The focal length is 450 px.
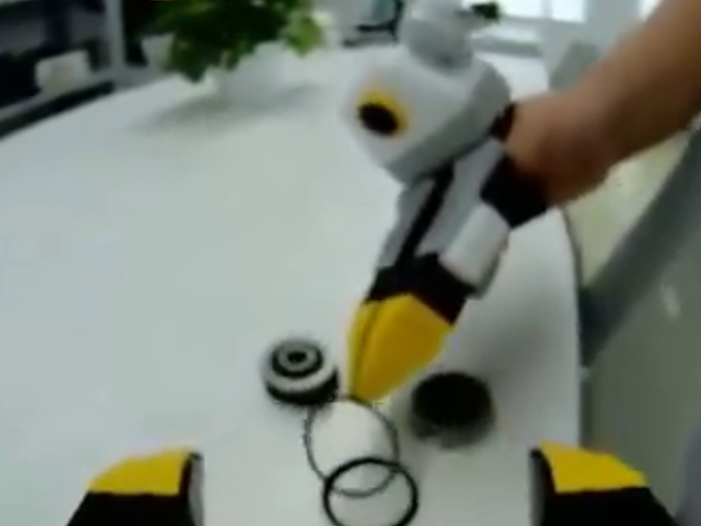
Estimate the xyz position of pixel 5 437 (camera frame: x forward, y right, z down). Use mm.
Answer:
(204, -213, 111)

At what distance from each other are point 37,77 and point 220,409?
2.356 meters

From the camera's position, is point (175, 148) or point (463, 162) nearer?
point (463, 162)

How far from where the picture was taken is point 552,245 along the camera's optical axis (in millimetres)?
380

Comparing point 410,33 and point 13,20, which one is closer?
point 410,33

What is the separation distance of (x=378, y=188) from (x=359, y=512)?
359 mm

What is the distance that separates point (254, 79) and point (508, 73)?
0.778m

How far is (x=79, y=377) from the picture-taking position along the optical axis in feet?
0.832

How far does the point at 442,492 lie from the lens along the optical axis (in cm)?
19.5

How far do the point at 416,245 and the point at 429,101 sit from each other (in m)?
0.075

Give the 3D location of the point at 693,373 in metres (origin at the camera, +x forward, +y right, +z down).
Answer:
(0.200, 0.196, 0.066)

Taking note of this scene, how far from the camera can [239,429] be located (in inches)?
9.05

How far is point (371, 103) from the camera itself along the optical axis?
215mm

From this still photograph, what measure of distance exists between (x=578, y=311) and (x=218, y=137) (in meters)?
0.577

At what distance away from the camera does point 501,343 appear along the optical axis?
282mm

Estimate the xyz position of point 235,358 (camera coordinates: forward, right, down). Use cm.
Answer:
(27.6, -7.3, 6.1)

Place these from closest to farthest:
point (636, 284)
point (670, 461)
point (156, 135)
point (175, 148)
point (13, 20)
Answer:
point (670, 461), point (636, 284), point (175, 148), point (156, 135), point (13, 20)

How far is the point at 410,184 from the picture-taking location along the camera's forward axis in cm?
25.7

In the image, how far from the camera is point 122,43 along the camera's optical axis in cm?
192.4

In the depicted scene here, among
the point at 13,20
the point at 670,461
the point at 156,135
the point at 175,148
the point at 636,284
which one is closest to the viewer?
the point at 670,461

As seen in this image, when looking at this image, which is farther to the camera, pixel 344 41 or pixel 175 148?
pixel 344 41

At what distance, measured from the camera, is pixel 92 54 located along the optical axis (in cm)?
237.9

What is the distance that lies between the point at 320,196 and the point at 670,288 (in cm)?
34.5
